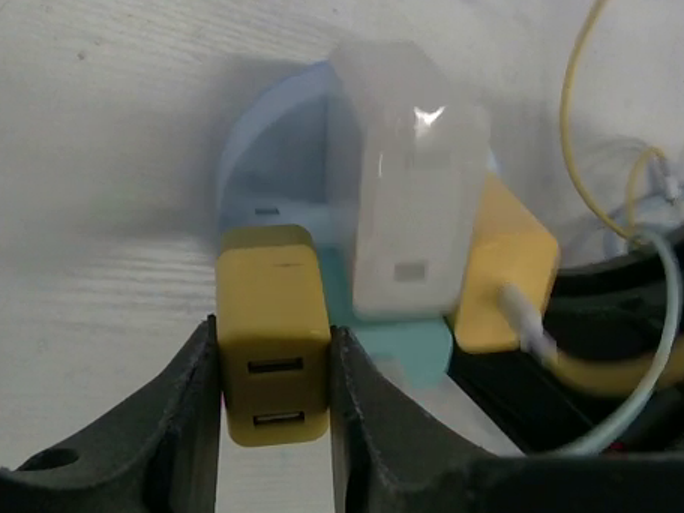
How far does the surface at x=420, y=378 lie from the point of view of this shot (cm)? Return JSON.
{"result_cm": 19.8}
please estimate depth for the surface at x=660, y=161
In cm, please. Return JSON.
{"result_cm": 33.0}
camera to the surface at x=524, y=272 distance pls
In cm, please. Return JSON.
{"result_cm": 18.5}
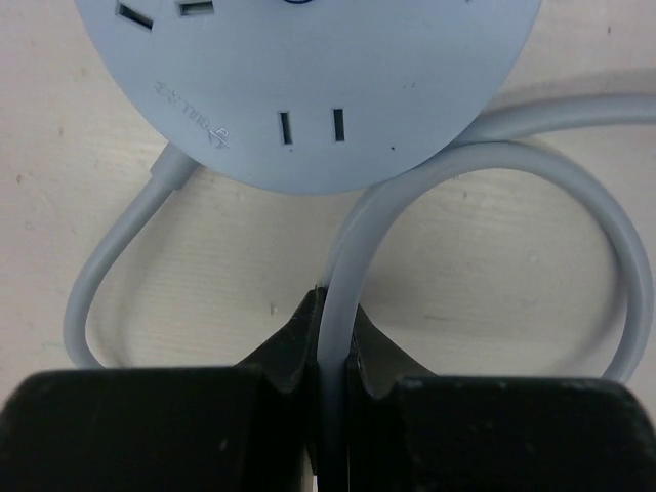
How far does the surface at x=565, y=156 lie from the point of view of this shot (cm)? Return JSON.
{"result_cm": 12.0}
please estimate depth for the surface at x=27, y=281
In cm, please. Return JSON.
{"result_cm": 16.3}
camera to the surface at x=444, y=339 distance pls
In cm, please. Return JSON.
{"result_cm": 15.6}
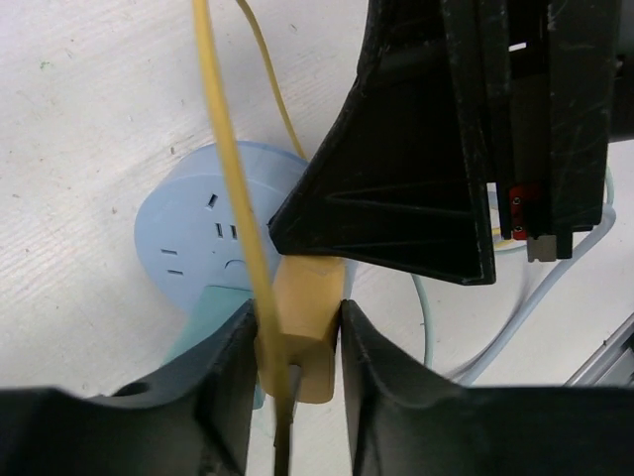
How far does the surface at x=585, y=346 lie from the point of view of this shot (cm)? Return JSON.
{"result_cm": 31.8}
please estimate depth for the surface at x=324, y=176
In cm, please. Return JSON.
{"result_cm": 11.7}
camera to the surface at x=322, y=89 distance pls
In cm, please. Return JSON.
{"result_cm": 23.4}
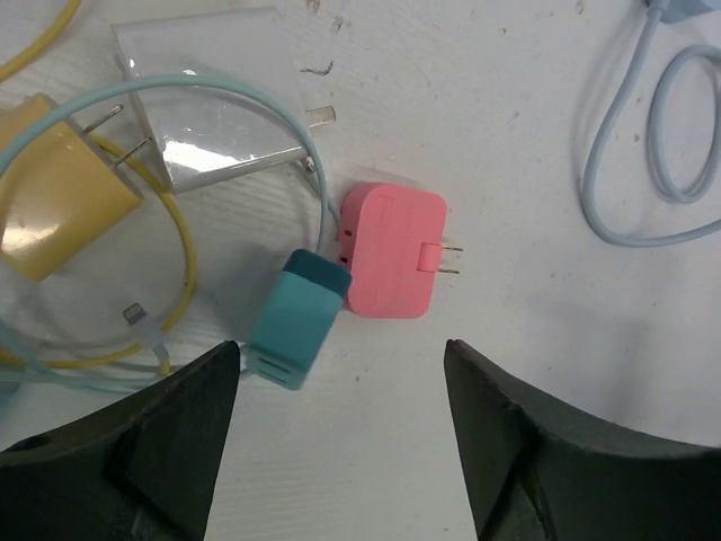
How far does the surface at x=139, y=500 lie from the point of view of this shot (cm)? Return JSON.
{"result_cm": 8.0}
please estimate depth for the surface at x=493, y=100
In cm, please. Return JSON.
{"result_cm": 24.7}
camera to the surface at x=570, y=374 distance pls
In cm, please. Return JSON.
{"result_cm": 33.4}
